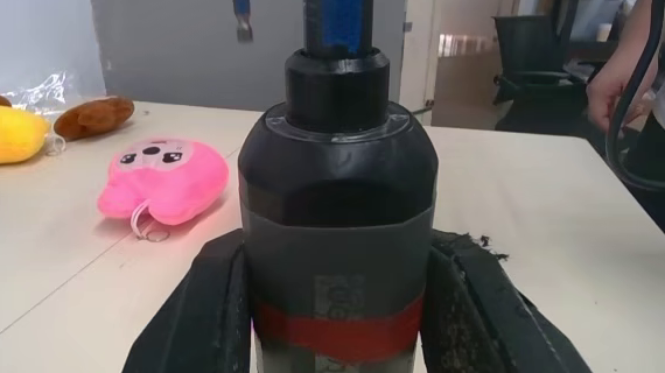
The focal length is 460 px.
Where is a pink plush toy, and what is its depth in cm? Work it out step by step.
Position in the image: (166, 177)
Opposite edges: (99, 197), (227, 167)
Apparent size = √((227 - 99)² + (197 - 167)²) = 131 px
Real size ≈ 9.7 cm
Depth = focal length × real size / apparent size = 460 × 9.7 / 131 = 34.1 cm
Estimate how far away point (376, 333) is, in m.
0.076
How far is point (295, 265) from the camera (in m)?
0.073
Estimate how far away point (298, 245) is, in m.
0.071
